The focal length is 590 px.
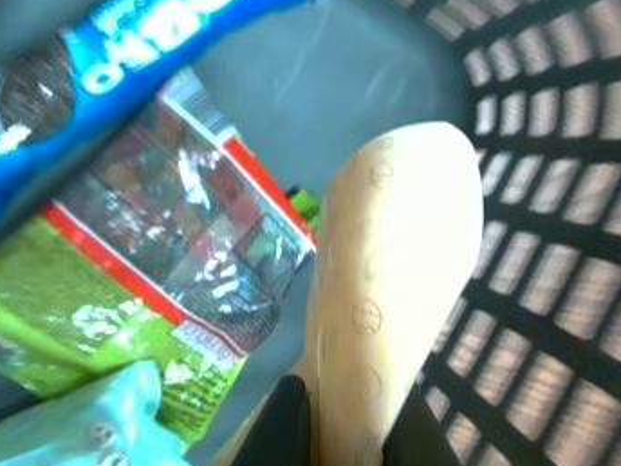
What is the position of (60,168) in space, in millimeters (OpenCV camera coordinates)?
(-131, -34, 313)

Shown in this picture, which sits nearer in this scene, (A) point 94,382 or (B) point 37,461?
(B) point 37,461

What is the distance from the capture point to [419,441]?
73 mm

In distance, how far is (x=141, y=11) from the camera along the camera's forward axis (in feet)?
0.931

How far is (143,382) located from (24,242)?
91 mm

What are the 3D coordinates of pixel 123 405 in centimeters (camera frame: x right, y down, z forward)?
(-9.2, 8.4, 29.8)

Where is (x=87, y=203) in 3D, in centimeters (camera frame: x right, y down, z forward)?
(-11.3, -1.5, 30.2)

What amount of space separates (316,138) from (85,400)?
0.590ft

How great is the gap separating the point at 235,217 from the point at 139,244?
5.0 cm

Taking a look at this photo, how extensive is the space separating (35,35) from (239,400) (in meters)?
0.229

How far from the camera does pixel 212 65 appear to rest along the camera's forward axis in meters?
0.313

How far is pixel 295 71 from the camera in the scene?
0.319 metres

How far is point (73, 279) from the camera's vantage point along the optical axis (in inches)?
11.82

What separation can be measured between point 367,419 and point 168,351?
25.1cm

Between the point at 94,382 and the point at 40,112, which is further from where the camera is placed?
the point at 94,382

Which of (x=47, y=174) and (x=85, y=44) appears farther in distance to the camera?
(x=47, y=174)

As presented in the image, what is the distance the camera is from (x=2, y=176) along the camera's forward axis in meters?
0.296

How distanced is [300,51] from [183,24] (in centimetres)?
6.5

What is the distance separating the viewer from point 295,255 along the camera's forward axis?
31.0 cm

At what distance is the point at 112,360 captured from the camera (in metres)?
0.310

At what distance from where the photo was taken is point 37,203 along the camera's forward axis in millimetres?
316
